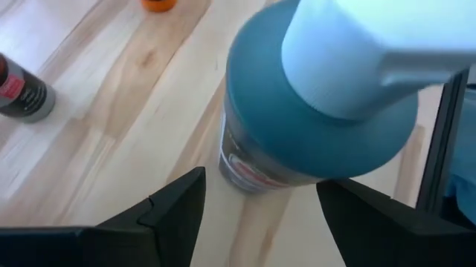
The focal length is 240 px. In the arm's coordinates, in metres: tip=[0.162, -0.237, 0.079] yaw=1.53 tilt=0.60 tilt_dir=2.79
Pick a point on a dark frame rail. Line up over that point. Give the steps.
Dark frame rail: pixel (438, 141)
Where the gripper would land: (262, 177)
Error right in the image ≈ 0.177 m
Error up in the image ≈ 0.034 m
Image right, in the arm's axes = (cos(yaw), sin(yaw)) = (cos(1.53), sin(1.53)) = (0.041, 0.999)
Image up, in the arm's axes = (-sin(yaw), cos(yaw)) = (-0.999, 0.041)
Move = error right × image right + error up × image up = 0.177 × (0.041, 0.999) + 0.034 × (-0.999, 0.041) = (-0.027, 0.178) m
Target = tip + move = (0.162, -0.237) + (-0.027, 0.178) = (0.135, -0.059) m
Distance to move = √((-0.027)² + 0.178²) = 0.180 m
Lined up before the move (within 0.02 m)? 0.180 ≥ 0.02, so no
